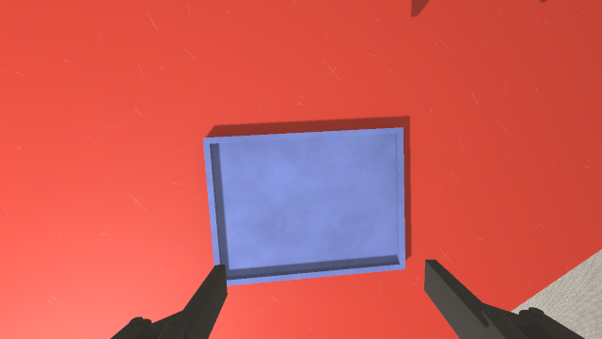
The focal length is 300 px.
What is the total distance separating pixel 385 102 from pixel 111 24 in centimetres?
29.6

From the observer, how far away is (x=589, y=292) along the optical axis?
1414 mm

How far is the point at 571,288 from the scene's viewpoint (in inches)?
55.24

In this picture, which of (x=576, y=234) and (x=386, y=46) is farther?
(x=576, y=234)

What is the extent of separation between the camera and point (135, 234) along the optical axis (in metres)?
0.324

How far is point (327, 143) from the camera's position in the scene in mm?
329

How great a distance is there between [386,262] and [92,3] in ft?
1.366

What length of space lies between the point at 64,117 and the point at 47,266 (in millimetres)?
161

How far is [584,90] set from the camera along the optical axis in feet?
1.159

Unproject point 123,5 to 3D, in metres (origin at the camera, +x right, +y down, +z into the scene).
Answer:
(-0.178, -0.165, 0.299)

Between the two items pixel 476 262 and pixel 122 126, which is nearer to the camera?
pixel 122 126

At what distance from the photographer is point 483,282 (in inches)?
14.49

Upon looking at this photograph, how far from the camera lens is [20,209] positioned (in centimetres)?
31.1

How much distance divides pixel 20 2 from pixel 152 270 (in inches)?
11.78

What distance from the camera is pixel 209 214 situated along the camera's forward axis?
32.9cm

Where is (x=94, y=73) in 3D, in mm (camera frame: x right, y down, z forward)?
(-211, -97, 303)

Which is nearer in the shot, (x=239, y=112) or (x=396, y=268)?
(x=239, y=112)

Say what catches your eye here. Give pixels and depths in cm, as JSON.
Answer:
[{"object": "tray", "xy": [307, 203], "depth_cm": 33.4}]
